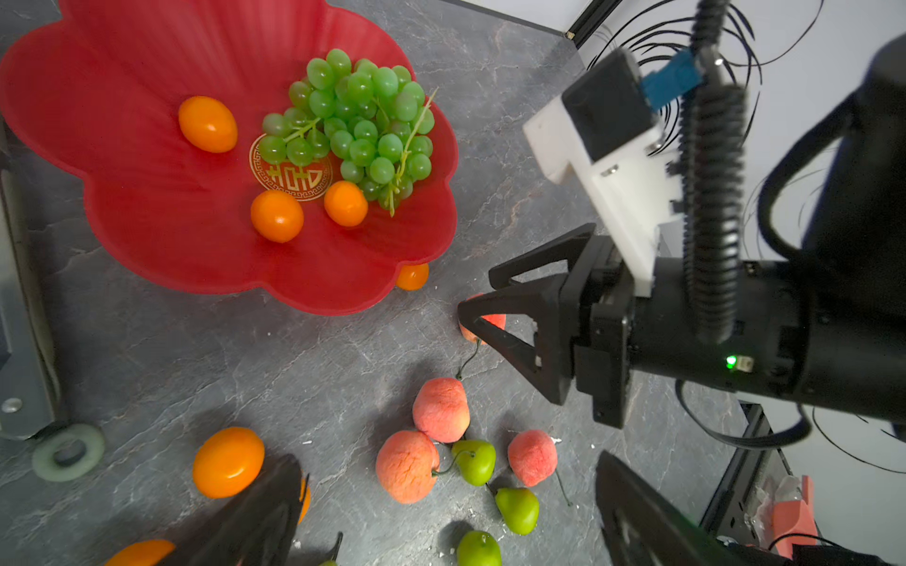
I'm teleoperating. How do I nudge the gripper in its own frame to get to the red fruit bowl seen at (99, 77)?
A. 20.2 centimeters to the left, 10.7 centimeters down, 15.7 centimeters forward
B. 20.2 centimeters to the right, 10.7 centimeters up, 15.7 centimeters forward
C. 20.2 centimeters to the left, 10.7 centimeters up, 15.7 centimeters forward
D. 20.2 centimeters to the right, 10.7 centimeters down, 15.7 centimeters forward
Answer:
C. 20.2 centimeters to the left, 10.7 centimeters up, 15.7 centimeters forward
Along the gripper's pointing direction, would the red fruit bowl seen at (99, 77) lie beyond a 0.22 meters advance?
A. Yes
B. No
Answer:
B. No
